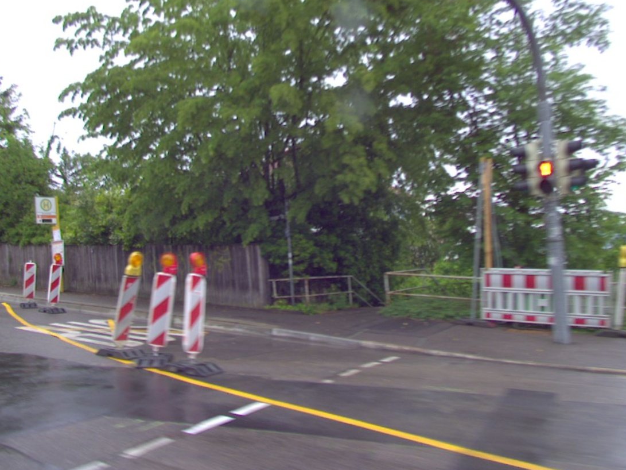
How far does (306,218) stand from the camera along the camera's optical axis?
46.2 feet

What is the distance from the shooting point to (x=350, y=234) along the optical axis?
1638 centimetres

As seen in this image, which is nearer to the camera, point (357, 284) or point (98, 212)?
point (357, 284)

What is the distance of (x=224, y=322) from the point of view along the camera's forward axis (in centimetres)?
1219

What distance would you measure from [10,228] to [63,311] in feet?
32.0

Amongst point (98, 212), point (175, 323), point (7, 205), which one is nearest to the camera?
point (175, 323)

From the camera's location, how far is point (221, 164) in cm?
1359

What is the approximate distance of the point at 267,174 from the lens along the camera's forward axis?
16.2 metres

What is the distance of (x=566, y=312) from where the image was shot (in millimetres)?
9500

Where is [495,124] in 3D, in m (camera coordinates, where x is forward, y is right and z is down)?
(12.96, 3.93, -2.31)

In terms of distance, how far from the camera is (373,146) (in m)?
17.0

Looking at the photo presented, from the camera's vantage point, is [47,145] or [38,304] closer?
[38,304]

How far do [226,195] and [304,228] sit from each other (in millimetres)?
2194

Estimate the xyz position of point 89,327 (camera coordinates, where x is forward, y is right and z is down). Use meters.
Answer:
(12.43, -5.05, 2.02)

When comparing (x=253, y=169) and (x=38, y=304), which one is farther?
(x=38, y=304)

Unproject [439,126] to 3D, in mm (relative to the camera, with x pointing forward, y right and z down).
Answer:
(14783, 3129, -2624)

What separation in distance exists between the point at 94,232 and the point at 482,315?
1218 centimetres

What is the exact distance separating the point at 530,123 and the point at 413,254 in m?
7.12

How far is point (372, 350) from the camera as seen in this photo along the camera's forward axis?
9.67 meters

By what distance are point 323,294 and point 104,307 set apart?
236 inches

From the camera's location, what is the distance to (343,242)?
53.9 feet

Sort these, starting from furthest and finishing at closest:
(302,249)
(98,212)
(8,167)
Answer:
(8,167), (98,212), (302,249)

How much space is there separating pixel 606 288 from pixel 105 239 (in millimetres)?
14285
